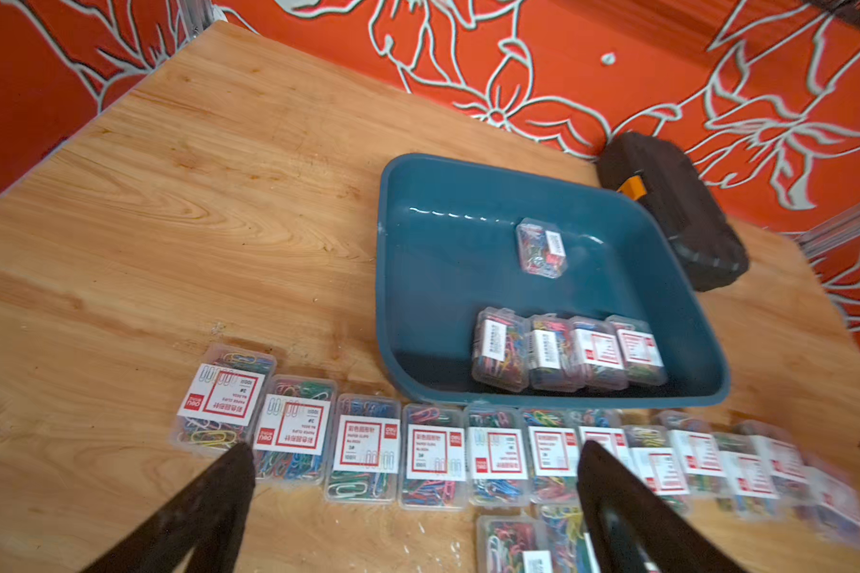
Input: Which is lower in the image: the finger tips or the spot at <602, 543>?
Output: The spot at <602, 543>
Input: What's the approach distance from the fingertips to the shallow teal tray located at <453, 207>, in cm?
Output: 33.6 cm
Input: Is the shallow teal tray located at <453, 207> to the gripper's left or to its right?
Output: Right
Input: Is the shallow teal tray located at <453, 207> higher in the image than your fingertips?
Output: Yes
